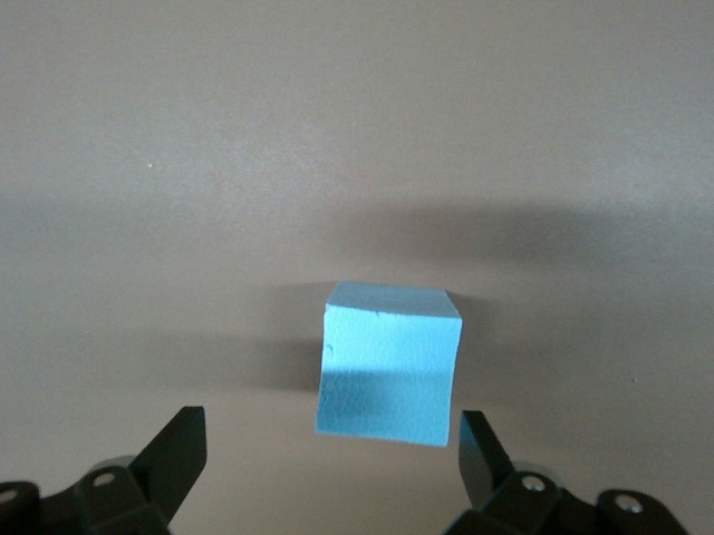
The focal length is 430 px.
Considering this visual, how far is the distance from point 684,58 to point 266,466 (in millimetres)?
318

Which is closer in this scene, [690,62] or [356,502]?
[690,62]

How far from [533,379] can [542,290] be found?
5.2cm

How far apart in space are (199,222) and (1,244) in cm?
11.6

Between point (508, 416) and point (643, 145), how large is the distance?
0.164 meters

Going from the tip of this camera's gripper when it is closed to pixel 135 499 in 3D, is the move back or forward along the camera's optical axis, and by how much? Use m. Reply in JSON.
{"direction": "back", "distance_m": 0.070}

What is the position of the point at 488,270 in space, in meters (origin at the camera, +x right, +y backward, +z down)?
(0.070, -0.236, -0.001)

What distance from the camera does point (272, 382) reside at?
251 millimetres

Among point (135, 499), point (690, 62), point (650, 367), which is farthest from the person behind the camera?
point (650, 367)

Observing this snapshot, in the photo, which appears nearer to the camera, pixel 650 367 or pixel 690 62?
pixel 690 62

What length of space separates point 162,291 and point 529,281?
206 mm

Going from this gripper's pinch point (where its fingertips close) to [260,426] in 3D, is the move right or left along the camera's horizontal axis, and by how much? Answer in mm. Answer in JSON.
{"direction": "left", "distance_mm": 49}

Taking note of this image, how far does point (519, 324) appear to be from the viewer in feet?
0.788

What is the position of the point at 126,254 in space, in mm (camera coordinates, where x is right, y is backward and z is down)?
(-132, -243, -10)

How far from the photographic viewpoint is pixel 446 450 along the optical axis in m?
0.254

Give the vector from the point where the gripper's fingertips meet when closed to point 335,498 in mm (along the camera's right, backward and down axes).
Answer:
(-5, -96, 75)

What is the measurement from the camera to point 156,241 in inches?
9.49

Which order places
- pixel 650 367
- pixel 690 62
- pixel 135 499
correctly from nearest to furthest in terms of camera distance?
pixel 135 499 < pixel 690 62 < pixel 650 367

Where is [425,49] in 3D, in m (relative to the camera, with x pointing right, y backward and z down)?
(0.033, -0.221, -0.115)

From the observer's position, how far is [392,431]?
0.596 feet

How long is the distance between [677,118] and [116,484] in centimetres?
28.3

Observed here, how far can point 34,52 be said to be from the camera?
0.749ft

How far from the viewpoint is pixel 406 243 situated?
0.236m

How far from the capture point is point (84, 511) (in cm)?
9.3

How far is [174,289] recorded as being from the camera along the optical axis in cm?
24.5

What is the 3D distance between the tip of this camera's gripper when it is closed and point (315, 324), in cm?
8.8

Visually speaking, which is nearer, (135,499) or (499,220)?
(135,499)
